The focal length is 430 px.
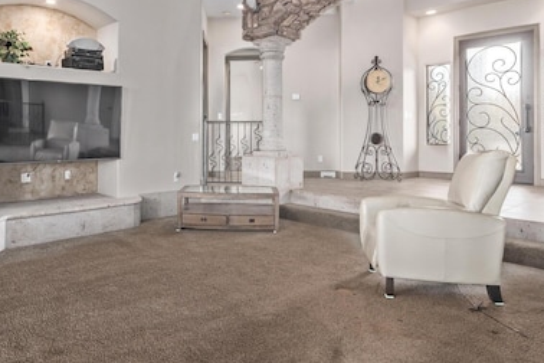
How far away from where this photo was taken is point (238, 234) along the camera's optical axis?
487cm

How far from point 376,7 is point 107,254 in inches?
238

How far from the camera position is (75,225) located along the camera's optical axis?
445cm

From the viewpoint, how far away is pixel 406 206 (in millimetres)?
3519

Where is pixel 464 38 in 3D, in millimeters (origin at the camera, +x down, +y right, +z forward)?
(-2375, 3086, 7390)

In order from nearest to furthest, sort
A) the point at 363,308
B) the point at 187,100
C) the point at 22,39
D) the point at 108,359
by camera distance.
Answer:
the point at 108,359, the point at 363,308, the point at 22,39, the point at 187,100

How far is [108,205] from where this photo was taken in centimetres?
470

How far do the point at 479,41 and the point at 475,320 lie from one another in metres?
5.80

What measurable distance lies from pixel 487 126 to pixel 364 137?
6.01ft

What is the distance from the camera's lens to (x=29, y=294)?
287 centimetres

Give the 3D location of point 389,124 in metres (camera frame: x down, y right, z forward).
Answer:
(-0.99, 1.93, 7.59)

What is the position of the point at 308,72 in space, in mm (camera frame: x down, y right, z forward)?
(-2029, 642, 7973)

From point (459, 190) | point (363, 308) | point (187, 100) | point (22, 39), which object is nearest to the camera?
point (363, 308)

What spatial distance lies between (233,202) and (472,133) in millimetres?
4527

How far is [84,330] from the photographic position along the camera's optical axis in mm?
2392

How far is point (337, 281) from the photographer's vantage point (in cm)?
343

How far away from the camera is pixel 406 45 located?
7.48m

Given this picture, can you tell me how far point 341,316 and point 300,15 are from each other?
405 cm

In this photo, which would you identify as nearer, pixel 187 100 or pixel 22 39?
pixel 22 39

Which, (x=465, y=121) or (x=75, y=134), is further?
(x=465, y=121)

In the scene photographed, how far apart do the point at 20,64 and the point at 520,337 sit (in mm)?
4761

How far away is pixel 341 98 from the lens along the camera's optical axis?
7713mm

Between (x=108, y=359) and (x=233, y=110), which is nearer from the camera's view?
(x=108, y=359)
